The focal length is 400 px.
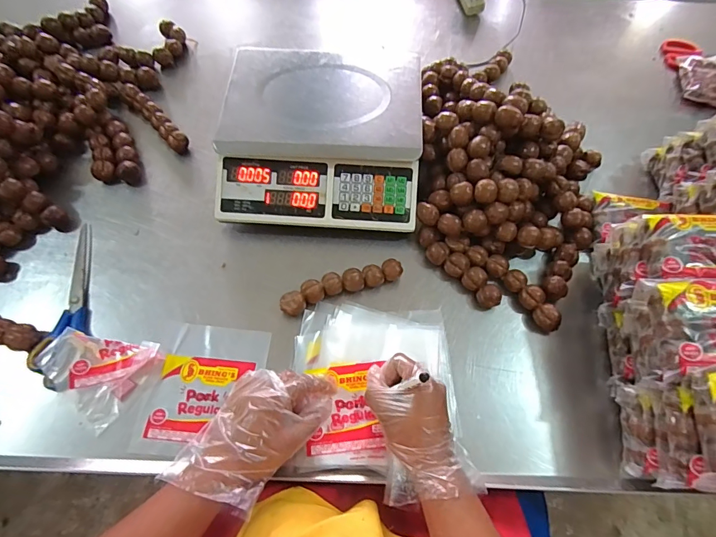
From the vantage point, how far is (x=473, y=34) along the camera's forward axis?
0.914 metres

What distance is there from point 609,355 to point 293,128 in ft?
1.912

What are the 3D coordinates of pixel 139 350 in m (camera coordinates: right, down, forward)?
(-0.310, 0.117, 0.572)

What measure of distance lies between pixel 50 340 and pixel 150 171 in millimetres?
329

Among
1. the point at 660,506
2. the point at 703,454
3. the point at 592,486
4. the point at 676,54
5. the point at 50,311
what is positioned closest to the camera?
the point at 703,454

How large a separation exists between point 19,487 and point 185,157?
1145mm

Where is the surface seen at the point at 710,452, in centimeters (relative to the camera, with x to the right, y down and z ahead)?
(34.9, 18.2, 40.0)

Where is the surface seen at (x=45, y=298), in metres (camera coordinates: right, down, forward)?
(-0.468, 0.045, 0.604)

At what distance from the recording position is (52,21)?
0.833 meters

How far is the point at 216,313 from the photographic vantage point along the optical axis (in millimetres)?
610

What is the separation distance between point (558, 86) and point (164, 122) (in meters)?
0.787

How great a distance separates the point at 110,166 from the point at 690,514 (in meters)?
1.838

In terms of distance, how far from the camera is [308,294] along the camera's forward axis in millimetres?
597

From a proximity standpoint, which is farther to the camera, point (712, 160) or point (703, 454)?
point (712, 160)

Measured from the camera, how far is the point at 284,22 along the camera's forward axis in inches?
37.36

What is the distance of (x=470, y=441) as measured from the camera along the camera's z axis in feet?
1.772

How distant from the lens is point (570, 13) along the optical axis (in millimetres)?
958

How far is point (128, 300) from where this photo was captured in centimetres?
61.1

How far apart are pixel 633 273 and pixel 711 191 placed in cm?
21.9

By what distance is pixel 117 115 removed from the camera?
2.566ft

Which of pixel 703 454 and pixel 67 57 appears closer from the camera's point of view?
pixel 703 454

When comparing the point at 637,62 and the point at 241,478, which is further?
the point at 637,62

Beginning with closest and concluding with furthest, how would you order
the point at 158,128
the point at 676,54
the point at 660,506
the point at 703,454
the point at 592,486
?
the point at 703,454
the point at 592,486
the point at 158,128
the point at 676,54
the point at 660,506
